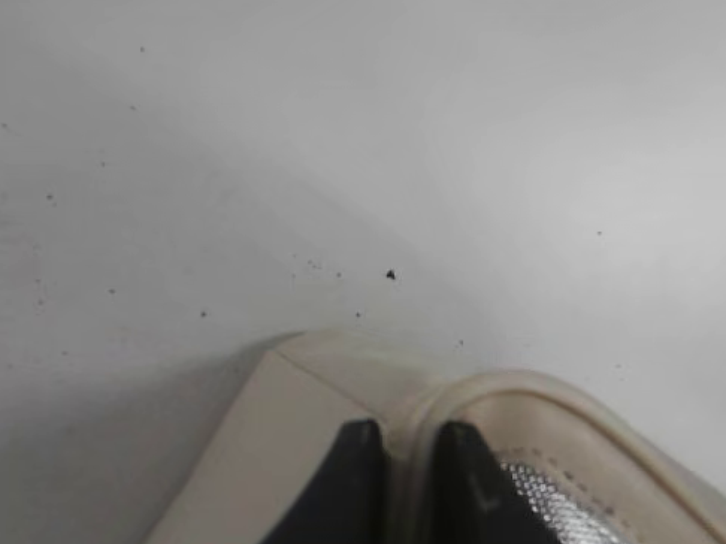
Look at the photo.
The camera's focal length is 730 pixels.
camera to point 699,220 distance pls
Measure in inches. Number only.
12.3
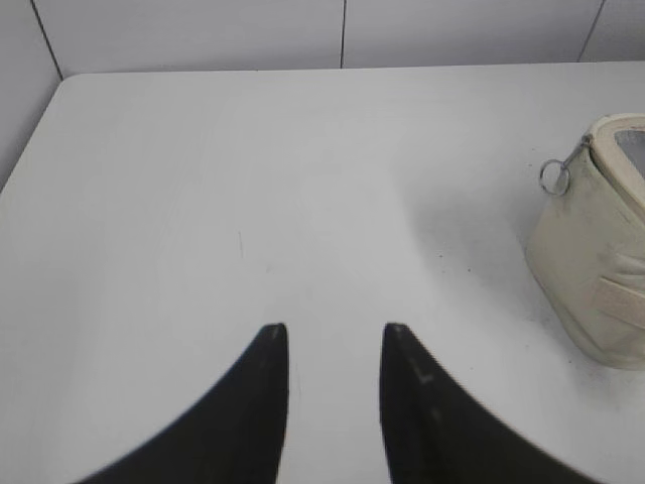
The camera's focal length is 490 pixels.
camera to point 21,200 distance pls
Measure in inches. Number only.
20.2
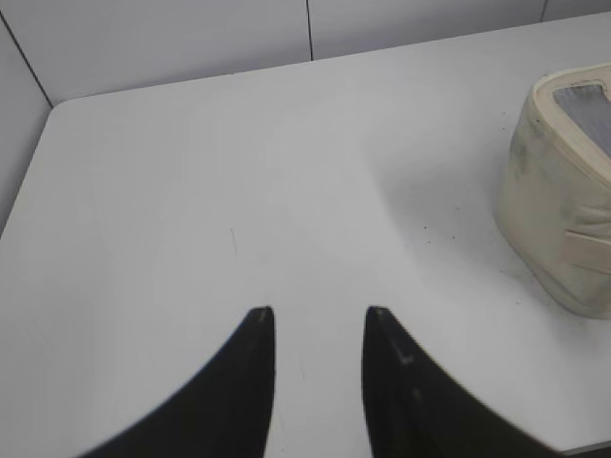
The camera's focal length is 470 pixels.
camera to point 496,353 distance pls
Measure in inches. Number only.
14.9
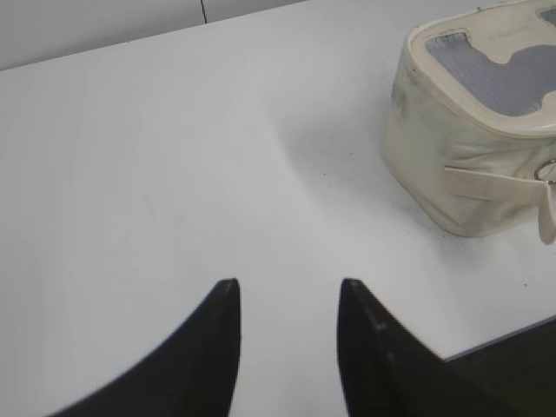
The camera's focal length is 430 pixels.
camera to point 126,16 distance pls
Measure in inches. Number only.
25.7
